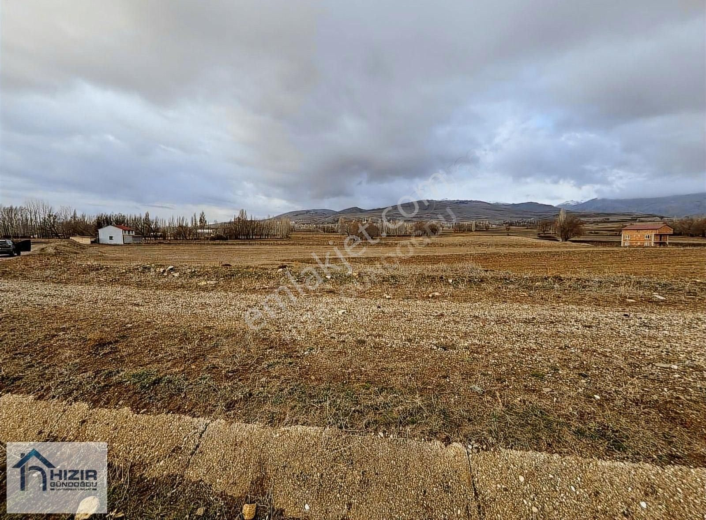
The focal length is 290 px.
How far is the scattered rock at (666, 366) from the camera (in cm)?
430.7
